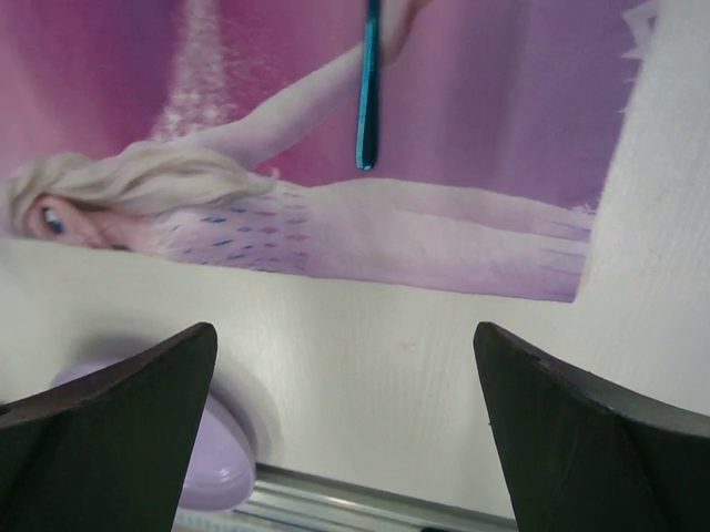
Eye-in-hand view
Give me the range from the camera to the spot at (653,484). Give it in mm. Answer in JSON.
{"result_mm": 63}

Along the viewing direction, how far away is the spot at (305,134)? Give it in mm. Answer in JSON.
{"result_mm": 223}

Tell me the distance from the viewpoint to the spot at (279,505). Give it in mm. Answer in JSON.
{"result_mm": 433}

Range to the spot at (627,514)? Give it in mm. Answer in JSON.
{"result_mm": 70}

